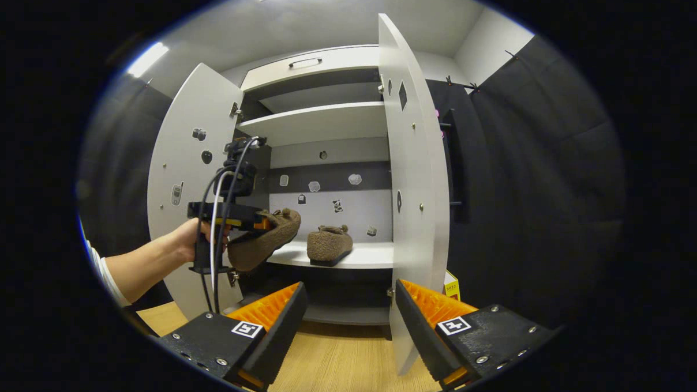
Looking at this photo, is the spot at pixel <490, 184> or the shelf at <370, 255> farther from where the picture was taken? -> The spot at pixel <490, 184>
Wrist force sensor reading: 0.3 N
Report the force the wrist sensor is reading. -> 0.3 N
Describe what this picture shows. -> A hand holding a gripper device places or removes a brown shoe at an open white cabinet, where a similar shoe sits on a shelf, with another gripper's jaws in the foreground.
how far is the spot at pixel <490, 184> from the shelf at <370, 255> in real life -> 77.8 centimetres
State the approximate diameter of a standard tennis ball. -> A standard tennis ball is about 6.7 centimetres in diameter.
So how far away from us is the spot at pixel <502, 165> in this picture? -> 69.8 centimetres
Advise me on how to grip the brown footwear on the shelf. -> Grasp it gently by the upper edge or the heel so that the soft material isn't crushed.
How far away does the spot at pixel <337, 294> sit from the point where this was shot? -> 56.1 centimetres
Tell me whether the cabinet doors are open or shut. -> They are open.
